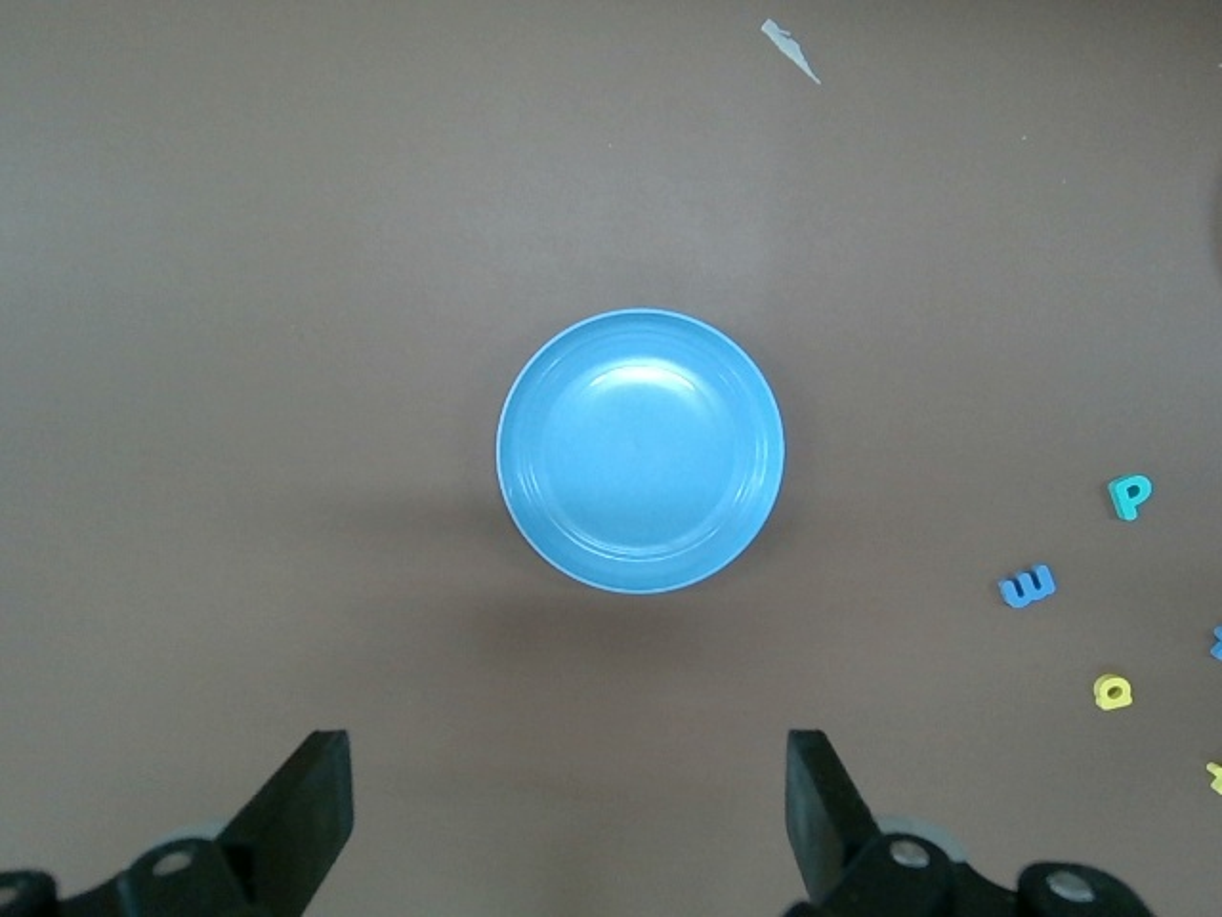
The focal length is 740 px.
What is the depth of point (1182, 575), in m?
0.553
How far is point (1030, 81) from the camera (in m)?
0.500
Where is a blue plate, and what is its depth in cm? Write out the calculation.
Location: (638, 438)
Endpoints: (539, 553), (741, 350)
Size in the image = sqrt((741 - 539)^2 + (553 - 350)^2) = 286 px
Real size: about 19.7 cm
Depth = focal length * real size / size in the image = 740 * 19.7 / 286 = 51.0 cm
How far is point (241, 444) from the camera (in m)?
0.525
